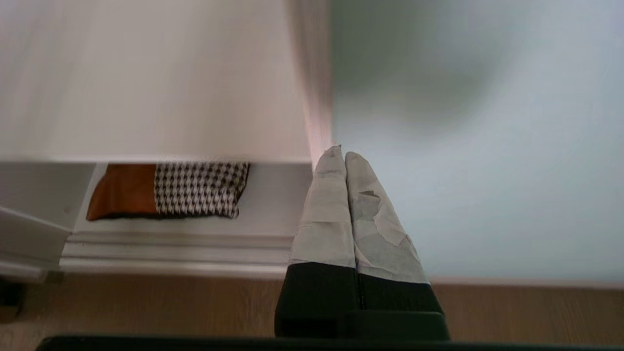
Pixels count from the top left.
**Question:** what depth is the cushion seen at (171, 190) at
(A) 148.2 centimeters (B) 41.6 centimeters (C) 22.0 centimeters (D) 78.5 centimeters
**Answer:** D

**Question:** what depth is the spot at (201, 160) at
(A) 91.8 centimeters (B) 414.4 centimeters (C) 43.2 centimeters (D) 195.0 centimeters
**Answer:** C

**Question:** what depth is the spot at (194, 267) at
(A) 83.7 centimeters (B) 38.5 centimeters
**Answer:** A

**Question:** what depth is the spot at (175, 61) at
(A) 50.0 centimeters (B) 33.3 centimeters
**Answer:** A

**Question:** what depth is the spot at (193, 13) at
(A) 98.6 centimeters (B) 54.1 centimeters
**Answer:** B

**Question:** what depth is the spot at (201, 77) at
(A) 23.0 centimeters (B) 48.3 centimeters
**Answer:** B

